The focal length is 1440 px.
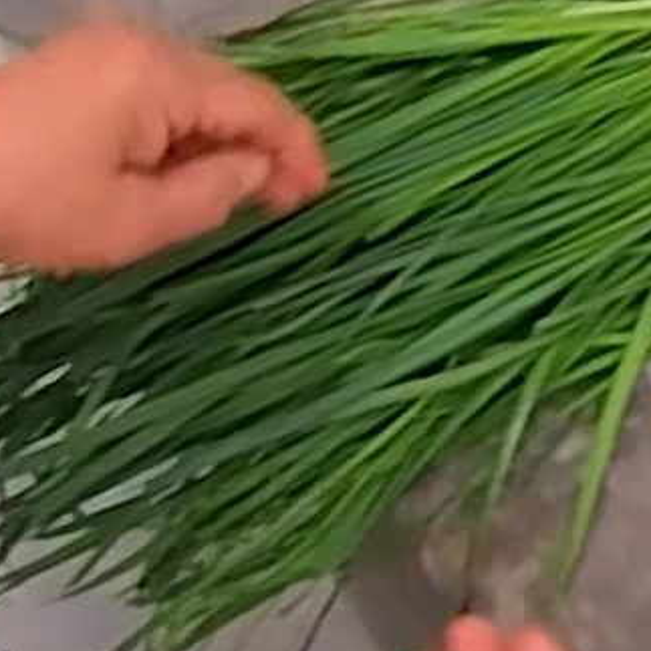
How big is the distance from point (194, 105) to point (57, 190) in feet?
0.145

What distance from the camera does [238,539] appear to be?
0.469 metres

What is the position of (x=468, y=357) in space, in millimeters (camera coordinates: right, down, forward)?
(45, 10, 457)

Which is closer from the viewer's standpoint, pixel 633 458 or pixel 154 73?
pixel 154 73

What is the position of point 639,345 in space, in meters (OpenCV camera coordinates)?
(0.104, 0.007, 0.478)

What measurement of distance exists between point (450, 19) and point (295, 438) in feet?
0.495

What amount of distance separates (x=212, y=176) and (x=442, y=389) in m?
0.111

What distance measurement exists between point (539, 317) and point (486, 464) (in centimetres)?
5.2

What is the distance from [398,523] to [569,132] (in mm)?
139

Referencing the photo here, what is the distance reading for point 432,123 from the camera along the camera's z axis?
1.548 feet

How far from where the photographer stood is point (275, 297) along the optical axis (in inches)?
18.11

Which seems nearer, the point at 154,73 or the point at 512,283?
the point at 154,73

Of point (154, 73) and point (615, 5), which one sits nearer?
point (154, 73)

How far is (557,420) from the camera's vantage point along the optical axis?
481 millimetres

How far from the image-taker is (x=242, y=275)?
0.461m

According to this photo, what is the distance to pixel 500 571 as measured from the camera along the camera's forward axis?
468 millimetres

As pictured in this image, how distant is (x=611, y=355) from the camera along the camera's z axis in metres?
0.480

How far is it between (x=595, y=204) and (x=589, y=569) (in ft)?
0.386

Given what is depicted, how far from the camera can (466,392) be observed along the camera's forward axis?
0.460 m

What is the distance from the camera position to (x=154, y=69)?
14.76 inches

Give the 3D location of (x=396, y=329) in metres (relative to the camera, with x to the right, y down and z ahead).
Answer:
(0.023, 0.001, 0.461)
